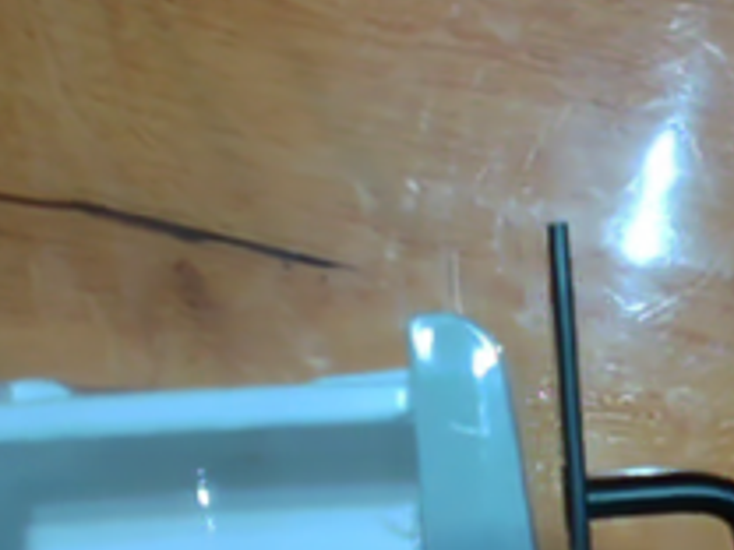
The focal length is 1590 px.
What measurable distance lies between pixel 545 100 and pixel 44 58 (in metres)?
0.12

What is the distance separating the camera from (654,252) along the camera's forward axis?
0.37m

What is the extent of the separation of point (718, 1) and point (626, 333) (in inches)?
3.18

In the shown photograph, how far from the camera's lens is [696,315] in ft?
1.21

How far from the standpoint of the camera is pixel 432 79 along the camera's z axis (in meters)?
0.38

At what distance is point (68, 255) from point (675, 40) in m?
0.15

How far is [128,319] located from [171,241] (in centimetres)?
2.1

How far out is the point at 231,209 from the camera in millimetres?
384

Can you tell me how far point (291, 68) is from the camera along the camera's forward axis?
38.5 cm

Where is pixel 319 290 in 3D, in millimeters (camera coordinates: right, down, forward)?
(-11, 4, 380)

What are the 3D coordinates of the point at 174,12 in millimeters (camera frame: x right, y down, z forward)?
(-45, -61, 390)

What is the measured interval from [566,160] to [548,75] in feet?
0.07

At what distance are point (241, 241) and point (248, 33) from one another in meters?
0.05

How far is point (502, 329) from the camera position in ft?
1.23

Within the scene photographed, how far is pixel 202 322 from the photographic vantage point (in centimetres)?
38.3

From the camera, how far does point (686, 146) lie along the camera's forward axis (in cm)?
37.3

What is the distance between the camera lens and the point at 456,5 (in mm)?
382

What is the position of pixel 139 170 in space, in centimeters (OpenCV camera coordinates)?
(-5.3, -2.4, 38.7)
